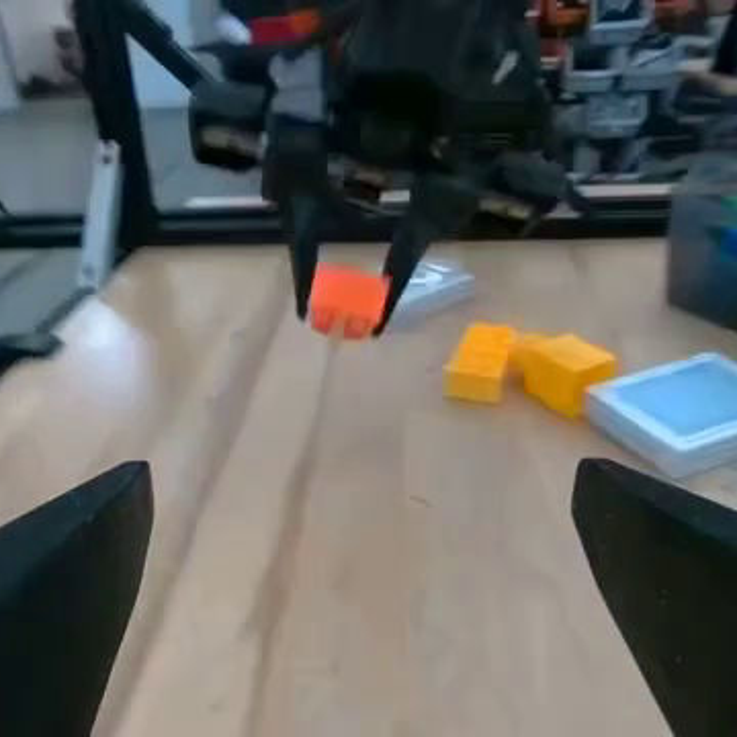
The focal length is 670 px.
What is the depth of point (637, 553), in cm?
8.9
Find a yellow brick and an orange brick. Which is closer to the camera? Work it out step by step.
Yellow brick: at (566, 365), depth ≈ 36.6 cm
Orange brick: at (347, 297), depth ≈ 28.4 cm
Comparison: 28.4 < 36.6
Answer: orange brick
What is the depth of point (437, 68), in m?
0.27
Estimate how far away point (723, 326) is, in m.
0.45
